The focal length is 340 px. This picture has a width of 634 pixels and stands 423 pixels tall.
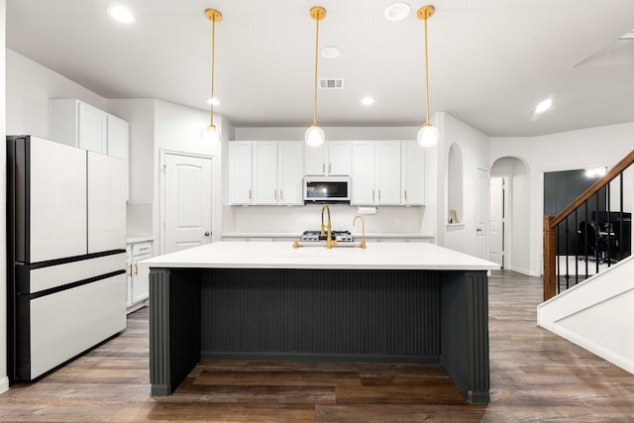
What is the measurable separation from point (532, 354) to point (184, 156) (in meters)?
4.40

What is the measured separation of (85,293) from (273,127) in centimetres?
371

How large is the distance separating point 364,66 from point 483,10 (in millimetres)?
1178

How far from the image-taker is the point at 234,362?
2621 millimetres

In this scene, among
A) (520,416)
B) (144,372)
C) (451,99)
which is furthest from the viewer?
(451,99)

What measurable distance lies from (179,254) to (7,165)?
1274 millimetres

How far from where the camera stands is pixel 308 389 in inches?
87.9

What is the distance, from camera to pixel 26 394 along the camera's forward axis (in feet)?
7.15

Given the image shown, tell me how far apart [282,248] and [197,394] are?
1.17m

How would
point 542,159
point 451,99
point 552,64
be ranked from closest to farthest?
point 552,64 → point 451,99 → point 542,159

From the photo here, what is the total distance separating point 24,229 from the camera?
2287 mm

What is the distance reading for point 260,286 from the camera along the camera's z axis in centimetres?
259

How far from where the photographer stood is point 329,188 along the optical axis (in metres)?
5.18

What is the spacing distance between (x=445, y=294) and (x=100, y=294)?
9.19 feet

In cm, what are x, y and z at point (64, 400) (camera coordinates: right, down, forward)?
(-155, 116, 212)

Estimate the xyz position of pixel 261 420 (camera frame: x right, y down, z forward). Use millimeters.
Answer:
(-311, 1162, 1915)

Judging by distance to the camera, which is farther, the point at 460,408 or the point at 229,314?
the point at 229,314

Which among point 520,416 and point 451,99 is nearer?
point 520,416

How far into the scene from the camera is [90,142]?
3641 millimetres

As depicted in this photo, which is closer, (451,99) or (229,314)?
(229,314)

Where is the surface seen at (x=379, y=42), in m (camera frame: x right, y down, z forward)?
(0.53, -1.42, 2.89)

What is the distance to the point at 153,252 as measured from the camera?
13.8ft

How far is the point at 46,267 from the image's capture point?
7.91 ft
